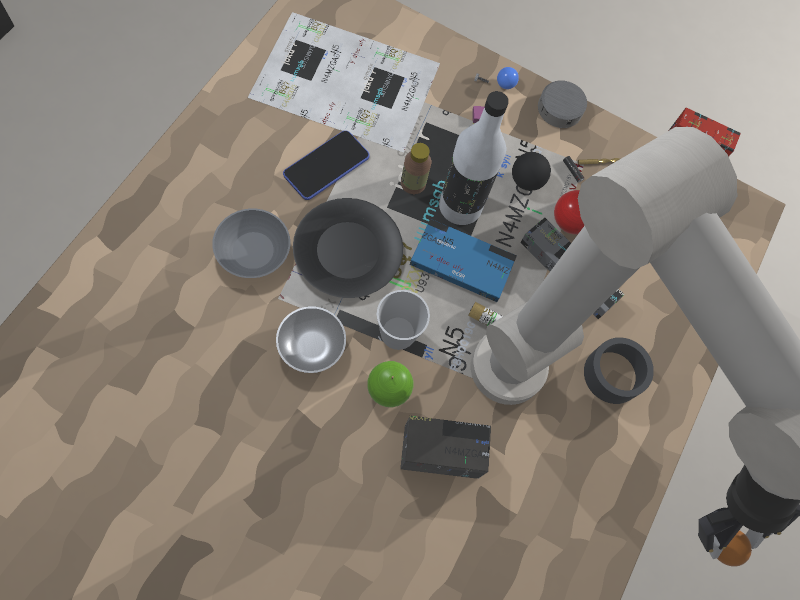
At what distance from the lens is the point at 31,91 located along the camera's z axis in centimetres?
211.8

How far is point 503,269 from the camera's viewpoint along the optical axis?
1.237 m

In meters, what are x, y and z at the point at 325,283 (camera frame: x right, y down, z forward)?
(-0.121, -0.027, 1.208)

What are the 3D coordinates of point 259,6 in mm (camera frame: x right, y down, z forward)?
(-433, -904, 2299)

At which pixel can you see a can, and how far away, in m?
[562,104], 1.351 m

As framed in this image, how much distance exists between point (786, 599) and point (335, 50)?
1.645m

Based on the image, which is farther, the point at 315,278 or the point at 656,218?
the point at 315,278

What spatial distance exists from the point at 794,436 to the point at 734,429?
2.70 inches

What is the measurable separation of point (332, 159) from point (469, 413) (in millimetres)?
496

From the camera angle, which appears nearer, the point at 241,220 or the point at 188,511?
the point at 188,511

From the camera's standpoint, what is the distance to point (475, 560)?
108.8 centimetres

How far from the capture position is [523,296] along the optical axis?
1245 mm

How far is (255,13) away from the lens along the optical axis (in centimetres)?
228.8

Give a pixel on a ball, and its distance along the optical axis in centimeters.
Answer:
[507,78], 136.1 centimeters

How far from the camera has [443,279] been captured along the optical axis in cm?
124.3

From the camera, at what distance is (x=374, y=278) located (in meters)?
1.220

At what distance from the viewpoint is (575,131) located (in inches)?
54.13

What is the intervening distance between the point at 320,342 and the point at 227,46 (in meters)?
1.396

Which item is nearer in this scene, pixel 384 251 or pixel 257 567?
pixel 257 567
